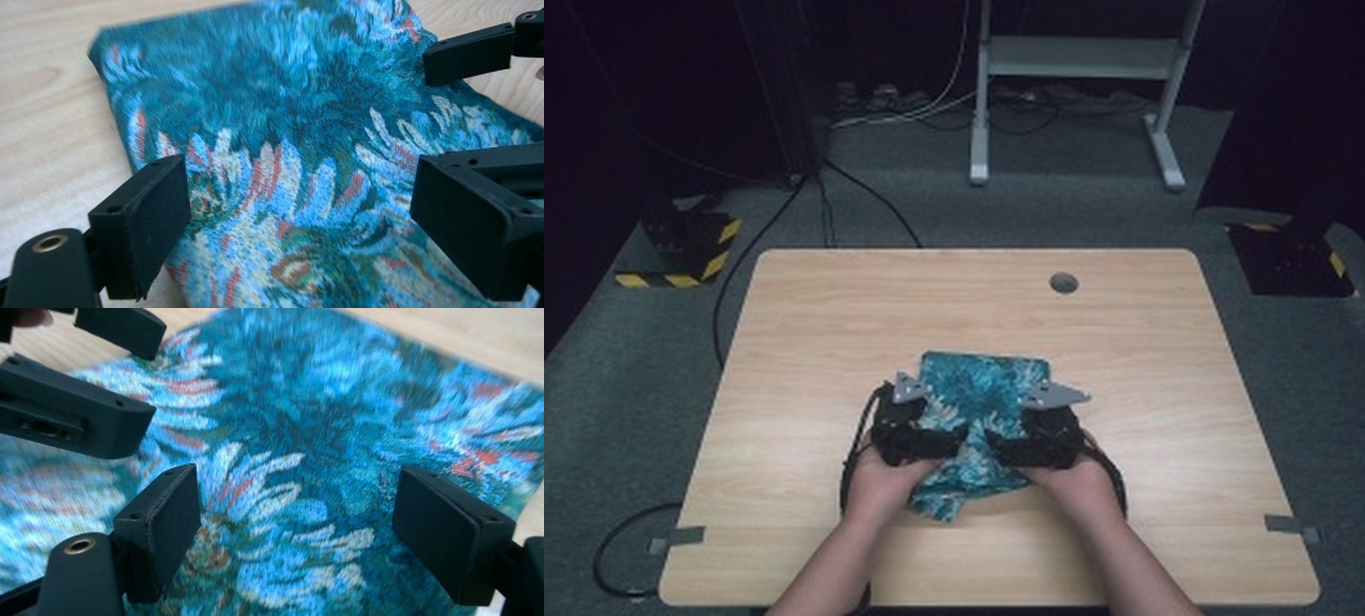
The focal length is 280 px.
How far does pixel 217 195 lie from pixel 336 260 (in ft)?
0.164

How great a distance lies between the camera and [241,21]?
14.7cm

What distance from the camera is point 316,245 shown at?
0.103 m

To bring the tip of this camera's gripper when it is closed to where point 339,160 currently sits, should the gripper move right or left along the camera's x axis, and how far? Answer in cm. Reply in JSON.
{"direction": "right", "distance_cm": 2.1}

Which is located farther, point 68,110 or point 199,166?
point 68,110

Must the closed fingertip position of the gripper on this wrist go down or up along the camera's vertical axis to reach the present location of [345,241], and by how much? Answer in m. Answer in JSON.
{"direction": "down", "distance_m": 0.026}

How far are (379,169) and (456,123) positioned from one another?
0.194 ft

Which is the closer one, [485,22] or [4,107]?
[4,107]

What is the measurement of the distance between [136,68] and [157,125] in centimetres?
3.3

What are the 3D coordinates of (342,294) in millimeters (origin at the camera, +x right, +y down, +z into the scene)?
(24, 49, 97)

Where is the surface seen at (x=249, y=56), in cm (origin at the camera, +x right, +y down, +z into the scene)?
(-1.2, -5.1, 14.3)

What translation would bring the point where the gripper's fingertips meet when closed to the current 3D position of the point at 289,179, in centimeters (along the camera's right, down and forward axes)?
(-0.3, 0.3, 0.1)

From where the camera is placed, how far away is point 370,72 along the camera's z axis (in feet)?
0.522

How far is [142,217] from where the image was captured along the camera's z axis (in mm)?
66

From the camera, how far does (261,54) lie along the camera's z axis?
0.476 feet

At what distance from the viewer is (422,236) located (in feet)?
0.371

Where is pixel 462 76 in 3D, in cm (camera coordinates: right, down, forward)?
(10.7, -4.4, 15.6)

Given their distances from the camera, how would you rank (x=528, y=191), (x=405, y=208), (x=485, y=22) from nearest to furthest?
(x=528, y=191), (x=405, y=208), (x=485, y=22)

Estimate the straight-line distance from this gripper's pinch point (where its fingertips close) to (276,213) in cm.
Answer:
1.9

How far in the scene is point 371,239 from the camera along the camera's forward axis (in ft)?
0.360

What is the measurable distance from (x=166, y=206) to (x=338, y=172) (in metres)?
0.075

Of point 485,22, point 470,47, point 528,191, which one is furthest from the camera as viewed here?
point 485,22

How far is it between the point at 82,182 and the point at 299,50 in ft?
0.400

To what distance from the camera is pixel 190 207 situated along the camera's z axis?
0.310 feet

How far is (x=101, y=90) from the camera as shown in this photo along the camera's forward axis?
0.460 ft

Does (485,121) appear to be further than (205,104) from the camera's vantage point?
Yes

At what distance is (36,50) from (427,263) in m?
0.213
